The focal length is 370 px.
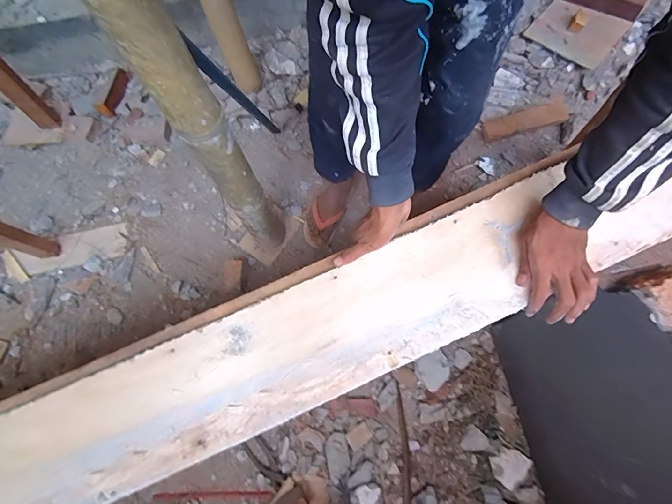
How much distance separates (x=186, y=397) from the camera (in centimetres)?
48.0

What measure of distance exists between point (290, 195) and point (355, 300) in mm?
633

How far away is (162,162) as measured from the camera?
1.099 meters

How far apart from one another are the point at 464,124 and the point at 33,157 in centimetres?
117.8

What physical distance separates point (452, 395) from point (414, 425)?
0.111 meters

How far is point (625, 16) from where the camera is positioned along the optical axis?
1025 mm

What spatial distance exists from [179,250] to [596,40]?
1.347m

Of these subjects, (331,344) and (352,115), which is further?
(331,344)

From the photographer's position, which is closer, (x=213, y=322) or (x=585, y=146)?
(x=585, y=146)

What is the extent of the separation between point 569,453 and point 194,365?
0.611 m

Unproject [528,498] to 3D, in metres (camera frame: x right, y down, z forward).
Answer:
(0.404, 0.512, 0.805)

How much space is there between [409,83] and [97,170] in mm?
1017

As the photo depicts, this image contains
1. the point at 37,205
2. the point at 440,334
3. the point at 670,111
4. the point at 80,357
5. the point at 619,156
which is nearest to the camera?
the point at 670,111

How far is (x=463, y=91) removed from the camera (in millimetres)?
565

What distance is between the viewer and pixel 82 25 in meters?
1.077

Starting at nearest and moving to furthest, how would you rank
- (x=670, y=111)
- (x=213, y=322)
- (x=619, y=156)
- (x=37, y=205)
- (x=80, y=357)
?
1. (x=670, y=111)
2. (x=619, y=156)
3. (x=213, y=322)
4. (x=80, y=357)
5. (x=37, y=205)

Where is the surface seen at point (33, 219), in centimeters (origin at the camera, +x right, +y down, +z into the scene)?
(-79.7, -9.0, 101.8)

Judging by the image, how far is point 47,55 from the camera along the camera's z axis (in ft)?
3.606

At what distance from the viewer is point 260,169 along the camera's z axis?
1085mm

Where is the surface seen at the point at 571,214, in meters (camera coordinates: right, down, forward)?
(0.274, -0.044, 0.423)

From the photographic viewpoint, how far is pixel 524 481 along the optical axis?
81.3 cm

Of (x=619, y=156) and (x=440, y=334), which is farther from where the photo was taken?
(x=440, y=334)

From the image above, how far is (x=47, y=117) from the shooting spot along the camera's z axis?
40.13 inches
